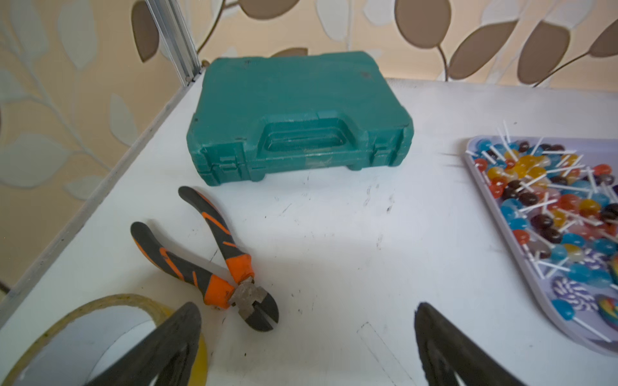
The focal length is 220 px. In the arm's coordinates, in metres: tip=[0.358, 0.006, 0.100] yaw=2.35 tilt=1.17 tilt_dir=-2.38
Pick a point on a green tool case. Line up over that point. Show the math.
Green tool case: pixel (294, 113)
Spot straight below the gripper: (305, 344)
Gap right in the picture ≈ -0.014 m
Gap up in the picture ≈ 0.195 m
Picture right, in the arm's axes = (cos(yaw), sin(yaw)) = (cos(2.35), sin(2.35)) = (-0.703, 0.711)
Picture up, in the arm's axes = (-sin(yaw), cos(yaw)) = (-0.711, -0.703)
Move = gap right × picture right + gap up × picture up = -0.014 × (-0.703, 0.711) + 0.195 × (-0.711, -0.703) = (-0.129, -0.147) m
Goal = tip + move = (0.358, 0.006) + (-0.129, -0.147) = (0.229, -0.141) m
Length of the move = √((-0.129)² + (-0.147)²) = 0.196 m
Lined up before the move (within 0.02 m)? 0.196 ≥ 0.02, so no
